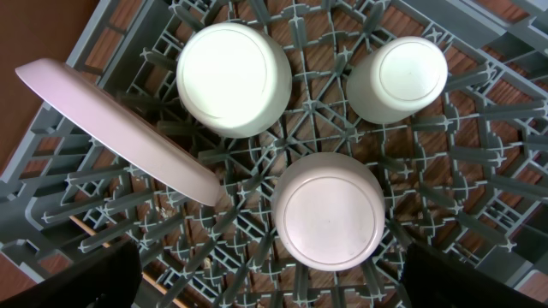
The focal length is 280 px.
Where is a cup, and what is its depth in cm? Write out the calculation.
Position in the image: (398, 78)
Endpoints: (378, 50), (415, 111)
Size in pixels = √((415 − 378)² + (111 − 50)²) = 71 px
Physical size ≈ 5.7 cm
Distance from the camera = focal length × physical size / size in pixels = 280 × 5.7 / 71 = 22.5 cm
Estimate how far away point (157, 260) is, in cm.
37.8
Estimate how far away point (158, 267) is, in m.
0.378
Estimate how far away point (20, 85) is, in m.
0.362
